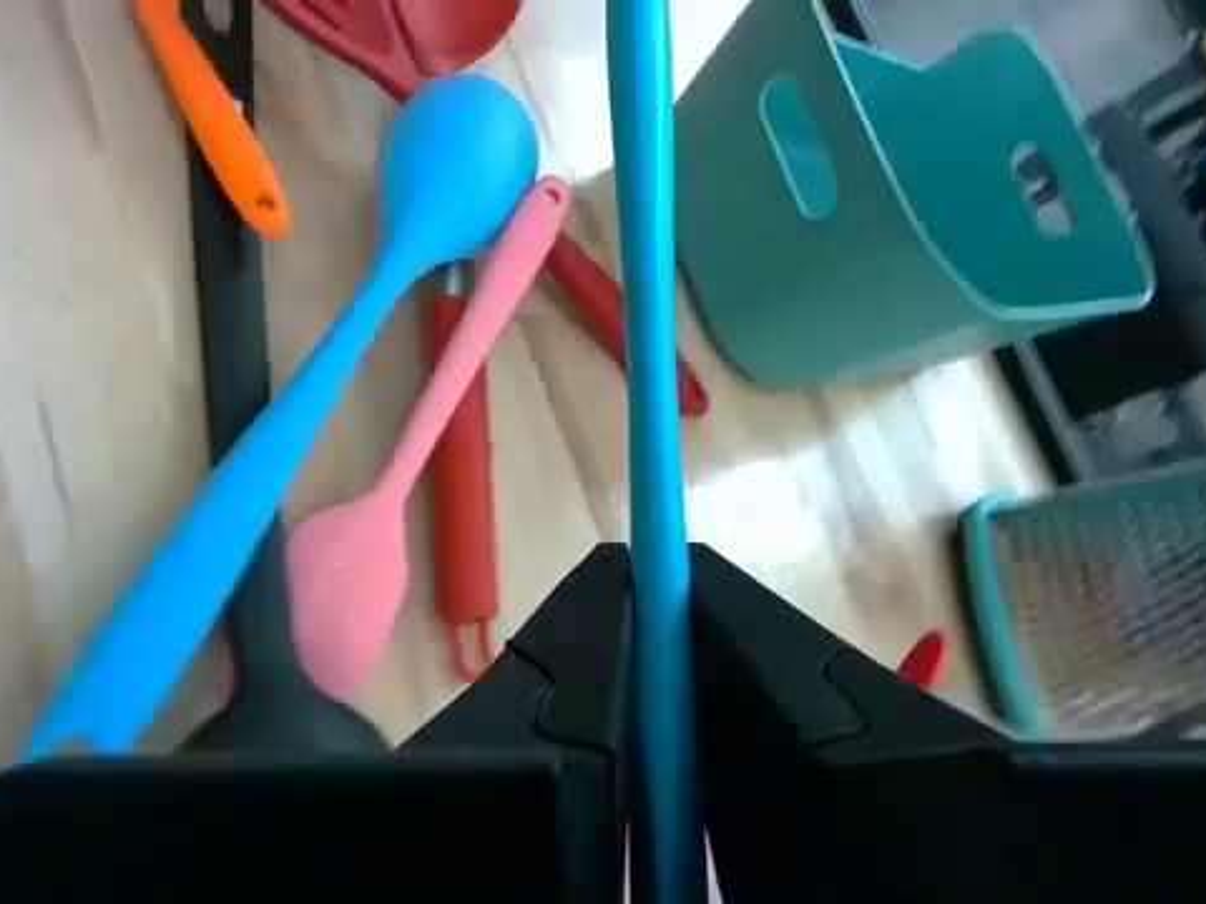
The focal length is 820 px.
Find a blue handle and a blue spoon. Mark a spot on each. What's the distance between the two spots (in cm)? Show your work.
Blue handle: at (139, 651), depth: about 17.8 cm
Blue spoon: at (458, 164), depth: about 28.2 cm
Gap in the image plane: about 15.2 cm
Depth gap = 28.2 - 17.8 = 10.4 cm
Distance = sqrt(gap in the image plane^2 + depth gap^2) = sqrt(15.2^2 + 10.4^2) = 18.4 cm
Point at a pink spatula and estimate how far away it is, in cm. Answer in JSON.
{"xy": [347, 543], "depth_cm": 24.0}
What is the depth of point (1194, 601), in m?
0.38
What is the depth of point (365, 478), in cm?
26.3
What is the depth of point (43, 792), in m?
0.03
